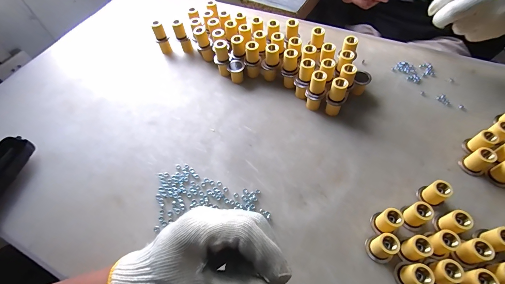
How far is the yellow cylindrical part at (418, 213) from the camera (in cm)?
30.9
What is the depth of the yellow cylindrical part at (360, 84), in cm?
42.0
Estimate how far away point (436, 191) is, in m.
0.31
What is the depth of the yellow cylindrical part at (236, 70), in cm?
45.6
